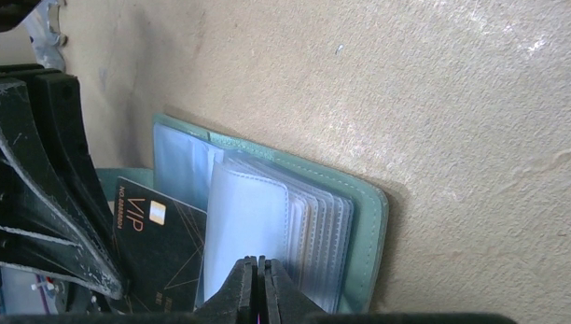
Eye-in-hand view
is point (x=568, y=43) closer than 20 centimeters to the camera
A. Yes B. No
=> A
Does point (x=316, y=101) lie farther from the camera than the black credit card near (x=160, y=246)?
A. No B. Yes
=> A
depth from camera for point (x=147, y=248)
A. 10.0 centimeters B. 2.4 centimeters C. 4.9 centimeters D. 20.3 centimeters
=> D
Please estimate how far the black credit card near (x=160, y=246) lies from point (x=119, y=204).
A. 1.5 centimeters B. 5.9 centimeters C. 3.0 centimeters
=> C
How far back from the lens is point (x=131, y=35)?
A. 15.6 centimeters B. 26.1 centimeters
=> B
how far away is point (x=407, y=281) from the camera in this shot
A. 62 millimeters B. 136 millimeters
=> B
